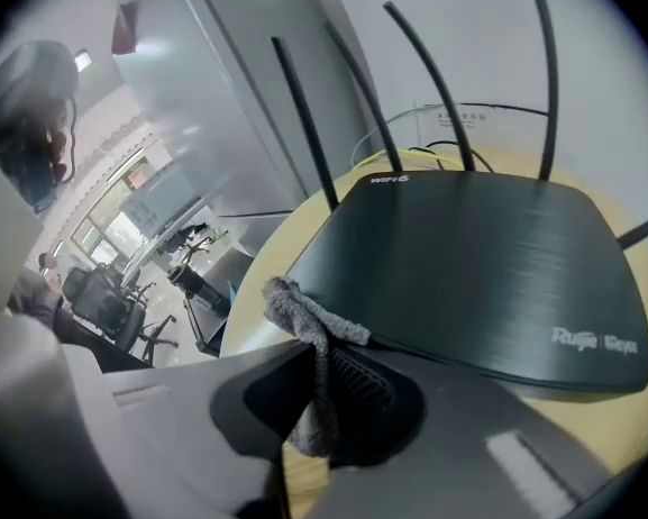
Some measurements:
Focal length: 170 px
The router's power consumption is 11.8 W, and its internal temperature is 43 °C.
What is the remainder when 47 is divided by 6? The remainder when 47 is divided by 6 is 5.
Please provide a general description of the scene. The photograph shows an indoor room viewed through a wide-angle lens, with a dark device bearing several antennas resting on a light yellowish surface. A gripper and a piece of grey fabric appear in the foreground. Office chairs, windows and a person can be seen in the tilted background on the left.
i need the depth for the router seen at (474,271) 7.2 centimetres.
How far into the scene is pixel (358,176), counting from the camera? 30.1 centimetres.
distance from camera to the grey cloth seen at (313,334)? 10.1 centimetres.
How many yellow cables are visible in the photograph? There is one yellow cable visible.
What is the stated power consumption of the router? The stated power consumption of the router is 11.8 W.
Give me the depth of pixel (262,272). 20.9 centimetres.
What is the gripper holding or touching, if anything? A grey cloth.
